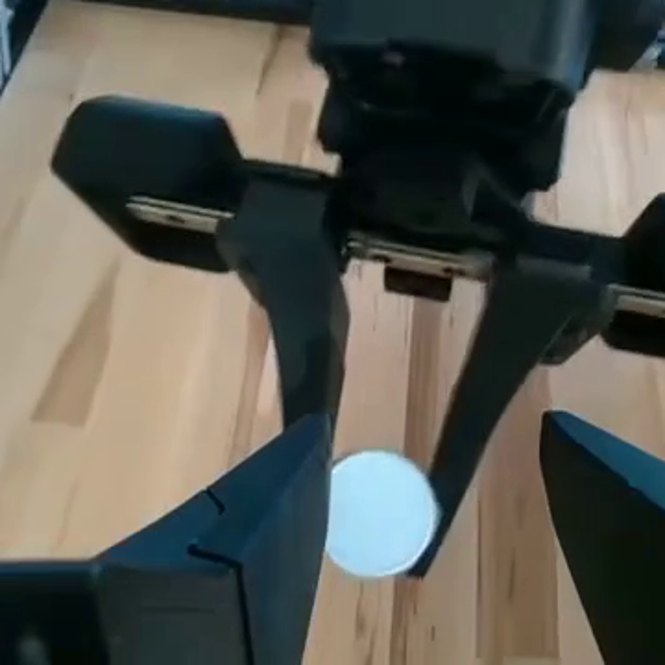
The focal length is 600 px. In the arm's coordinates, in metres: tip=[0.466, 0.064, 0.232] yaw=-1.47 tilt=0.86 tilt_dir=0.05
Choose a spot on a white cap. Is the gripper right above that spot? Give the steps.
White cap: at (383, 507)
Where the gripper would land: (432, 467)
Offset right in the image: about -0.011 m
Offset up in the image: about -0.008 m
Image right, in the arm's axes = (cos(yaw), sin(yaw)) = (cos(-1.47), sin(-1.47)) = (0.101, -0.995)
Image up, in the arm's axes = (-sin(yaw), cos(yaw)) = (0.995, 0.101)
Move = offset right * image right + offset up * image up = -0.011 * (0.101, -0.995) + (-0.008) * (0.995, 0.101) = (-0.009, 0.010) m
Goal = tip + move = (0.466, 0.064) + (-0.009, 0.010) = (0.457, 0.074) m
Distance to move = sqrt((-0.009)^2 + 0.010^2) = 0.013 m
Lined up (within 0.02 m)? 0.013 < 0.02, so yes
